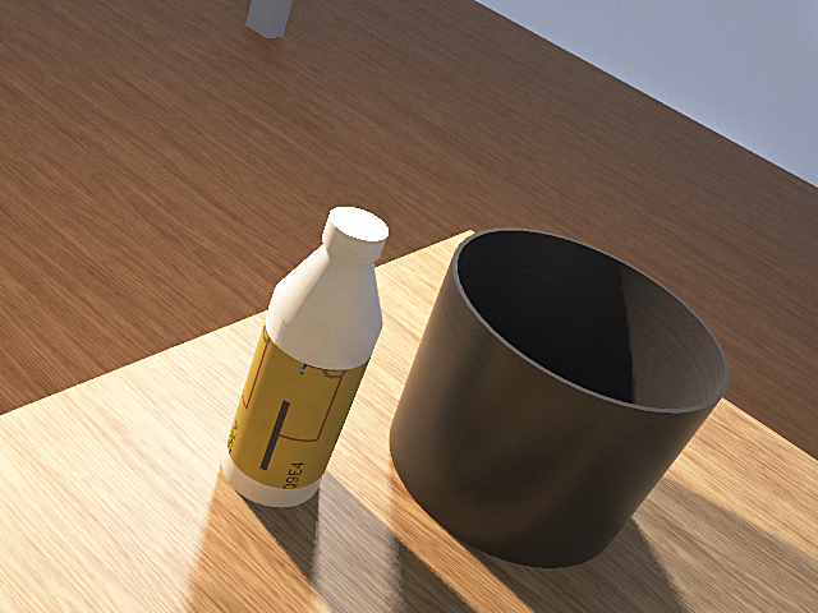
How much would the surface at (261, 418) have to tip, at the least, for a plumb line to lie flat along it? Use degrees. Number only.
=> 0
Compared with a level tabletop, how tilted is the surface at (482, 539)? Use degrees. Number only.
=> 87
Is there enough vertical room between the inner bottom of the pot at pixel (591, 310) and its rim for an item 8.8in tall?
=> no
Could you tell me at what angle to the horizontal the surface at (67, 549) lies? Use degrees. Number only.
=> 0
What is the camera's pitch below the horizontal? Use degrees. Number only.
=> 31
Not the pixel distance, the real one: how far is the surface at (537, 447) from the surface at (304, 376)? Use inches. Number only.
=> 5.1
